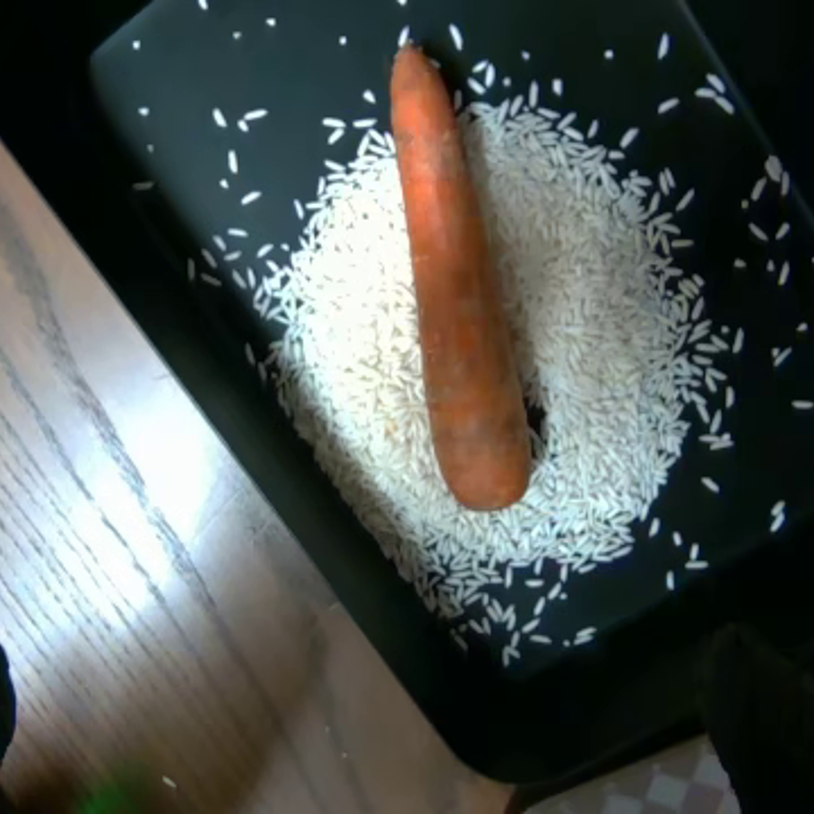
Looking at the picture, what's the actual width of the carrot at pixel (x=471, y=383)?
0.9 inches

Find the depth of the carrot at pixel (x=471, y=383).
8.2 inches

